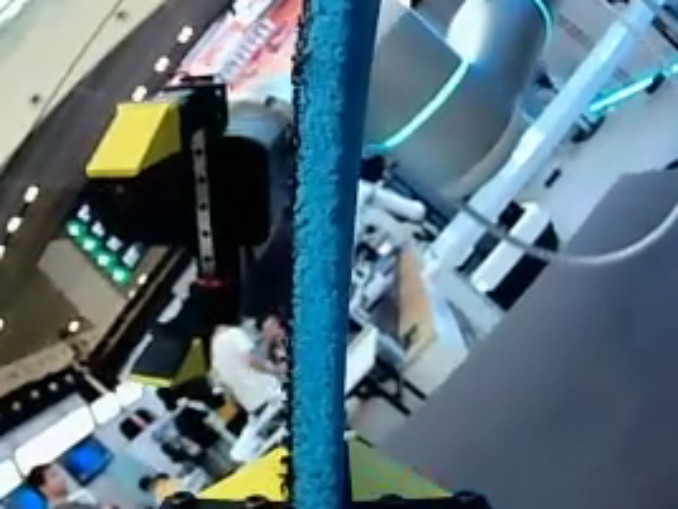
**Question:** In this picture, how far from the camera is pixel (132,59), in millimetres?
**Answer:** 5972 mm

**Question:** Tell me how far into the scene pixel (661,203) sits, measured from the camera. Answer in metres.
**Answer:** 0.682 m

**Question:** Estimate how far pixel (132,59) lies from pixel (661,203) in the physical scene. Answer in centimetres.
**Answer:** 652.3 cm

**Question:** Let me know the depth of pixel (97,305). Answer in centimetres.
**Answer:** 643.4 cm

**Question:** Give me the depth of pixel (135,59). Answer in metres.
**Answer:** 5.995 m

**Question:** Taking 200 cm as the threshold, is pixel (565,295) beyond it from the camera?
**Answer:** nope

